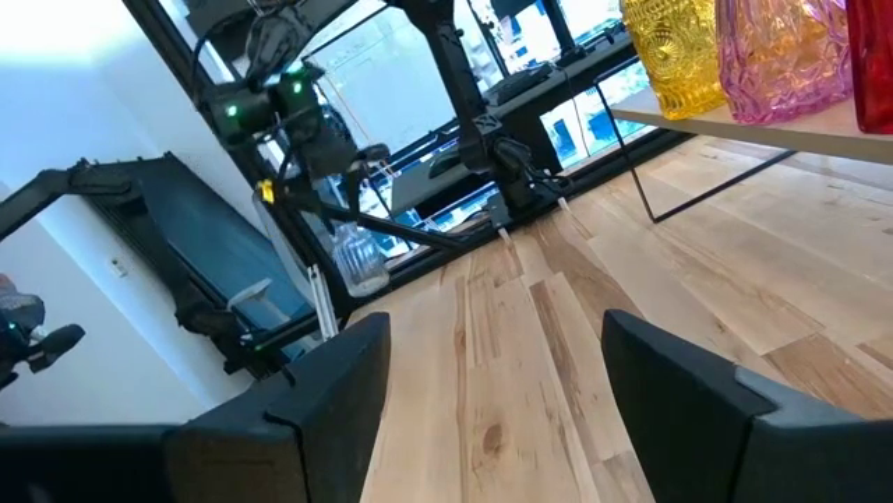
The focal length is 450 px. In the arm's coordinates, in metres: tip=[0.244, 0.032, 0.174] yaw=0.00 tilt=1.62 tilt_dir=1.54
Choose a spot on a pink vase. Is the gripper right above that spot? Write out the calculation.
Pink vase: at (786, 76)
Spot straight below the gripper: below the picture
Gap right in the picture ≈ 0.170 m
Gap up in the picture ≈ 0.145 m
Picture right, in the arm's axes = (cos(yaw), sin(yaw)) = (cos(0.00), sin(0.00)) = (1.000, 0.000)
Picture up, in the arm's axes = (-sin(yaw), cos(yaw)) = (0.000, 1.000)
Move = gap right × picture right + gap up × picture up = 0.170 × (1.000, 0.000) + 0.145 × (0.000, 1.000) = (0.170, 0.145) m
Goal = tip + move = (0.244, 0.032) + (0.170, 0.145) = (0.414, 0.177) m
Distance to move = √(0.170² + 0.145²) = 0.223 m
Lined up (within 0.02 m)? 0.223 ≥ 0.02, so no
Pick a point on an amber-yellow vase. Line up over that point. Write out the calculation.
Amber-yellow vase: at (671, 25)
Spot straight below the gripper: below the picture
Gap right in the picture ≈ 0.173 m
Gap up in the picture ≈ 0.244 m
Picture right, in the arm's axes = (cos(yaw), sin(yaw)) = (cos(0.00), sin(0.00)) = (1.000, 0.000)
Picture up, in the arm's axes = (-sin(yaw), cos(yaw)) = (0.000, 1.000)
Move = gap right × picture right + gap up × picture up = 0.173 × (1.000, 0.000) + 0.244 × (0.000, 1.000) = (0.173, 0.244) m
Goal = tip + move = (0.244, 0.032) + (0.173, 0.244) = (0.417, 0.276) m
Distance to move = √(0.173² + 0.244²) = 0.299 m
Lined up before the move (within 0.02 m)? 0.299 ≥ 0.02, so no
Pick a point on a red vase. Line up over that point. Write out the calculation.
Red vase: at (863, 32)
Spot straight below the gripper: below the picture
Gap right in the picture ≈ 0.161 m
Gap up in the picture ≈ 0.086 m
Picture right, in the arm's axes = (cos(yaw), sin(yaw)) = (cos(0.00), sin(0.00)) = (1.000, 0.000)
Picture up, in the arm's axes = (-sin(yaw), cos(yaw)) = (0.000, 1.000)
Move = gap right × picture right + gap up × picture up = 0.161 × (1.000, 0.000) + 0.086 × (0.000, 1.000) = (0.161, 0.086) m
Goal = tip + move = (0.244, 0.032) + (0.161, 0.086) = (0.405, 0.118) m
Distance to move = √(0.161² + 0.086²) = 0.183 m
Lined up before the move (within 0.02 m)? 0.183 ≥ 0.02, so no
